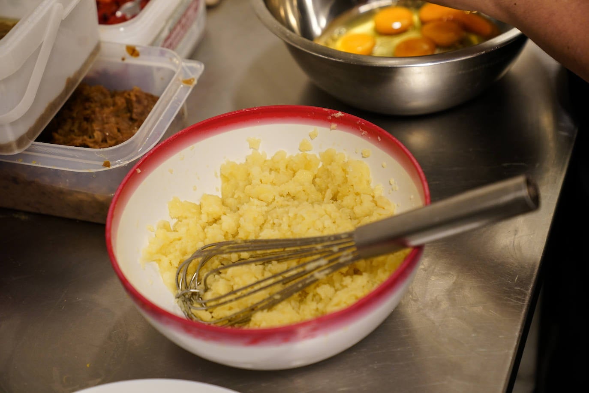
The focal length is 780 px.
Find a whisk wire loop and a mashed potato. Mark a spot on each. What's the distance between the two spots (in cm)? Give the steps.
Whisk wire loop: at (261, 253), depth ≈ 62.1 cm
Mashed potato: at (280, 215), depth ≈ 64.2 cm
Difference across the image ≈ 3.3 cm
Depth difference = 64.2 − 62.1 = 2.1 cm
Total distance = √(difference across the image² + depth difference²) = √(3.3² + 2.1²) = 3.9 cm
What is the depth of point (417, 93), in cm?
74.8
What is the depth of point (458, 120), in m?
0.824
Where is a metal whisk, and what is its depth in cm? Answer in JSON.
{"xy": [341, 249], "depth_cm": 56.9}
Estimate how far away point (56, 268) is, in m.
0.720
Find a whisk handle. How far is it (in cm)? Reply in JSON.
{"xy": [447, 217], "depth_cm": 52.0}
